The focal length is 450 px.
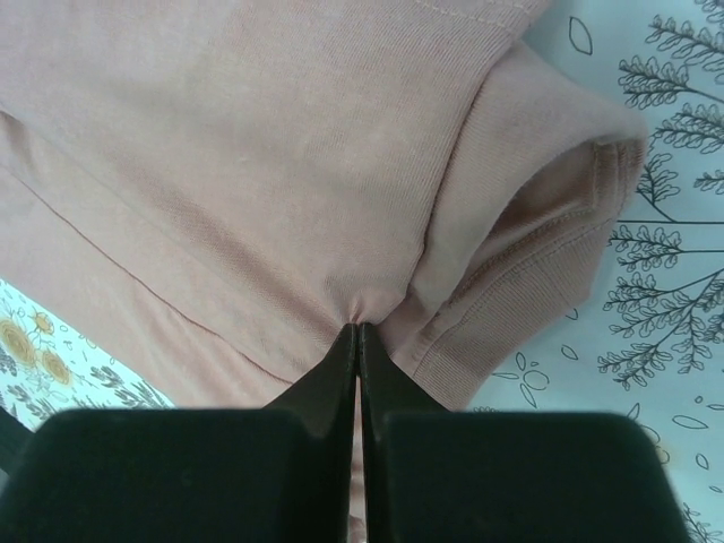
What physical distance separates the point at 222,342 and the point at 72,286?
0.108m

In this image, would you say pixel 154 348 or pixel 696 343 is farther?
pixel 154 348

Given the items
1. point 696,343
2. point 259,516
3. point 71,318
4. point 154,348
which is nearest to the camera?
point 259,516

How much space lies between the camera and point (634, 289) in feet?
0.417

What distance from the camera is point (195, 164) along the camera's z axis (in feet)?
0.526

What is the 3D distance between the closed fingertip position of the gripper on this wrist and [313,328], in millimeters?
23

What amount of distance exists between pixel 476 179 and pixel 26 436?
0.462 m

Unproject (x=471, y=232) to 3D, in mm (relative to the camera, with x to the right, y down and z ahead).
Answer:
(30, -12, 123)

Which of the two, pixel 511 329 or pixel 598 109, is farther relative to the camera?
pixel 511 329

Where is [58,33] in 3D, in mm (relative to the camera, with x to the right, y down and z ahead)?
(-117, -94, 169)

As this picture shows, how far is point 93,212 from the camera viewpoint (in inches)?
8.26

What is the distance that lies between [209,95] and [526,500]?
0.494 feet

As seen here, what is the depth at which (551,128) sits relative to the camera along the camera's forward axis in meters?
0.105

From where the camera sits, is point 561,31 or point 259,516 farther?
point 561,31

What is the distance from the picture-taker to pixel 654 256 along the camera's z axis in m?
0.122

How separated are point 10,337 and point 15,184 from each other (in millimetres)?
158

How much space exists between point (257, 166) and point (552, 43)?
0.094 m

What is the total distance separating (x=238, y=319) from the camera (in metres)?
0.189

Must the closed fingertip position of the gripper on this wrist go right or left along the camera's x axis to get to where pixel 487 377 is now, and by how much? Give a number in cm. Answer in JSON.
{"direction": "right", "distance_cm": 4.5}

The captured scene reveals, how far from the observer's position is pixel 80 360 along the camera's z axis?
29.1cm

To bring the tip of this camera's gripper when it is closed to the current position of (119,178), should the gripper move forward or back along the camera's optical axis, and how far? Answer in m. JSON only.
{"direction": "forward", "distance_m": 0.030}

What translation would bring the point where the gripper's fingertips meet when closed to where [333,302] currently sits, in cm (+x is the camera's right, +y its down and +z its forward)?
(-0.9, -1.0, 0.4)

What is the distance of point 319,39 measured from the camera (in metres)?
0.124

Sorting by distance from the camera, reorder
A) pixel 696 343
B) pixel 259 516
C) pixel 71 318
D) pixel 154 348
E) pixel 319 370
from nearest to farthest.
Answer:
pixel 259 516 < pixel 319 370 < pixel 696 343 < pixel 154 348 < pixel 71 318

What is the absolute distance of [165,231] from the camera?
0.187 m

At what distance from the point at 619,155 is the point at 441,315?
68 mm

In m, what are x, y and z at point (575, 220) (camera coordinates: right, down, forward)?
(0.058, -0.015, 0.120)
